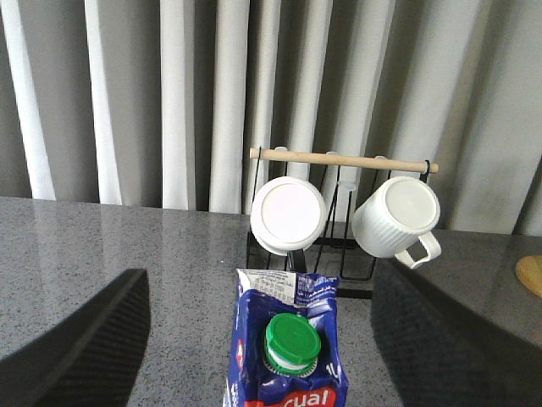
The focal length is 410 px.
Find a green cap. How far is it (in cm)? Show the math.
Position in the image: (292, 341)
Endpoints: (291, 375), (294, 315)
Span in the image = sqrt((294 - 291)^2 + (375 - 315)^2) = 60 px
Physical span ≈ 3.1 cm
Depth = focal length * physical span / span in the image = 410 * 3.1 / 60 = 21.2 cm
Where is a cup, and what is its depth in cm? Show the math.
Position in the image: (400, 215)
Endpoints: (373, 194), (434, 257)
Span in the image = sqrt((434 - 373)^2 + (257 - 194)^2) = 88 px
Physical span ≈ 10.0 cm
Depth = focal length * physical span / span in the image = 410 * 10.0 / 88 = 46.6 cm
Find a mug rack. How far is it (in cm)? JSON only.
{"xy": [294, 262], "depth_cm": 48.7}
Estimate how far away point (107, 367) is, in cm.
8.4
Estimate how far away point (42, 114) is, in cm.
65.6
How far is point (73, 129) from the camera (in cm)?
69.5
